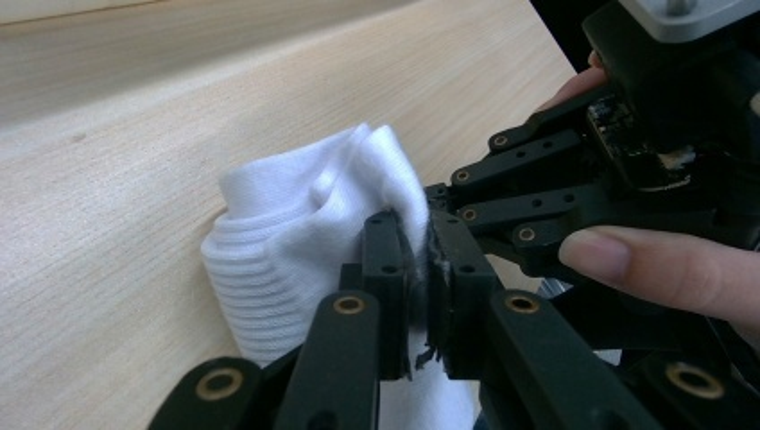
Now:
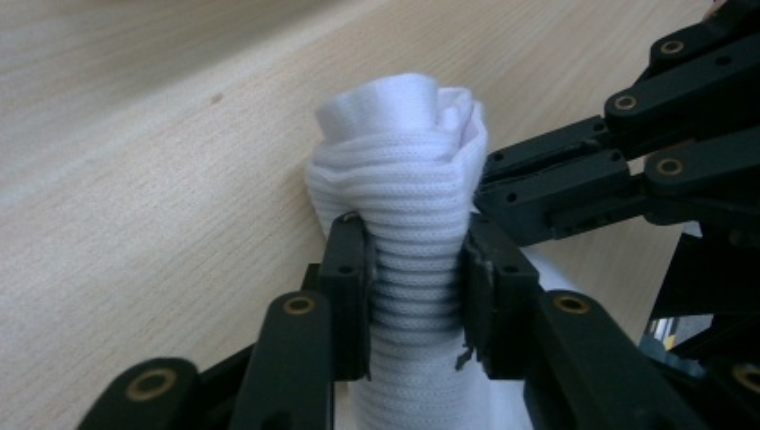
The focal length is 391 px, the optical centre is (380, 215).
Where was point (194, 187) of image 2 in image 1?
[40, 221]
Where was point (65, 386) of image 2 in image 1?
out of view
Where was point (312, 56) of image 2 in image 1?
[188, 104]
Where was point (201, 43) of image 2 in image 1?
[68, 86]
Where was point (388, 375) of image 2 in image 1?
hidden
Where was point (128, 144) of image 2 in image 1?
out of view
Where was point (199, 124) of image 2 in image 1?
[55, 161]
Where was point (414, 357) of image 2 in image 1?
hidden
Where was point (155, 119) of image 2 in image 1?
[2, 153]
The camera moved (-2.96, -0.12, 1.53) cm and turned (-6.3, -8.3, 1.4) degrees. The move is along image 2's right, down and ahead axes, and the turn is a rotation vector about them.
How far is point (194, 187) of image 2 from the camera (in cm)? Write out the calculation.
In image 1: (40, 221)
Lens distortion: small
Without the rotation = (40, 221) rotated by (6.3, 8.3, -1.4) degrees = (128, 186)
Shift in x = 128 - 194 = -66 px
Pixels from centre = 128 - 380 = -252 px
Depth = (focal length * move right - pixels from centre * move ahead) / shift = (391 * (-2.96) - (-252) * 1.53) / (-66) = (-1157.36 - (-385.56)) / (-66) = -771.8 / (-66) = 11.7 cm
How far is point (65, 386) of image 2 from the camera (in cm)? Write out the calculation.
In image 1: out of view, so can't triangulate
Depth by eye ≈ 8.9 cm
